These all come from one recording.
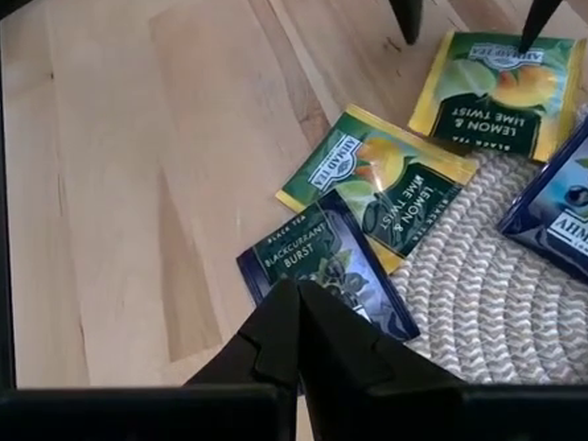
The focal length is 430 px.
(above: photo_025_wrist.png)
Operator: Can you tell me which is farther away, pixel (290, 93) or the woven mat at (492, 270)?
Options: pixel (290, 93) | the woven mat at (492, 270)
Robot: pixel (290, 93)
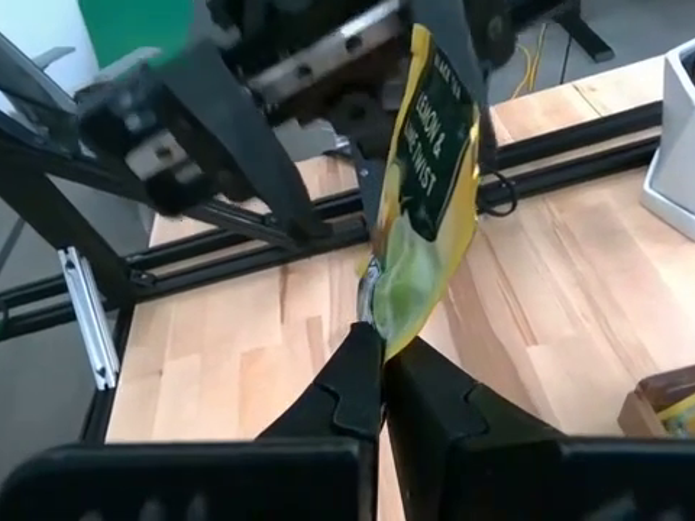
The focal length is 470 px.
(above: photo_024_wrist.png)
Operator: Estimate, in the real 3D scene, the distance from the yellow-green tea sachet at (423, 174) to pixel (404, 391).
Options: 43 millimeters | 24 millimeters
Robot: 43 millimeters
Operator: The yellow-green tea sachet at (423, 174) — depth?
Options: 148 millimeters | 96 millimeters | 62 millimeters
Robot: 96 millimeters
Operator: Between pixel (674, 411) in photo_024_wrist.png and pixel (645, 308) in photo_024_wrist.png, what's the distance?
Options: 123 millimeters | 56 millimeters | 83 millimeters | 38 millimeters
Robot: 123 millimeters
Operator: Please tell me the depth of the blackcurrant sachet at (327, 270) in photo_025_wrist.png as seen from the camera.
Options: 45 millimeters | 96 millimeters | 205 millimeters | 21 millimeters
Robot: 205 millimeters
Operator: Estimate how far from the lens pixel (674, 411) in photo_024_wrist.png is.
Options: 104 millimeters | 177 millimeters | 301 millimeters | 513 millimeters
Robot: 301 millimeters
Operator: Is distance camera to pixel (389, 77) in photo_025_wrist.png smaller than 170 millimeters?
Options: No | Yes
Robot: No
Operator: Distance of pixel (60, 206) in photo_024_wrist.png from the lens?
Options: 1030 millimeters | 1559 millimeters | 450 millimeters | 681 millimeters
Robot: 450 millimeters
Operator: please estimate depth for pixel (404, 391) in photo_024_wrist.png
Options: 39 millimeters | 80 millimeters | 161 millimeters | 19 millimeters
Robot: 80 millimeters
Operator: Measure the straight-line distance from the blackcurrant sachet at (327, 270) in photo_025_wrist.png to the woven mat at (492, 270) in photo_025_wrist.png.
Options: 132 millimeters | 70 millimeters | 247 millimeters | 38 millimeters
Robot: 70 millimeters
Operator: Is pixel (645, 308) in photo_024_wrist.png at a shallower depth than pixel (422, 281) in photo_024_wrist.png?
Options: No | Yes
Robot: No
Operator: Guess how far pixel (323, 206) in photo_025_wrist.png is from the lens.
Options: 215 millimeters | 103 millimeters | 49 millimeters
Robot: 215 millimeters
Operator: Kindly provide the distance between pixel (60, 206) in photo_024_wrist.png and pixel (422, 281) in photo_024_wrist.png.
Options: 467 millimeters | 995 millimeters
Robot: 467 millimeters
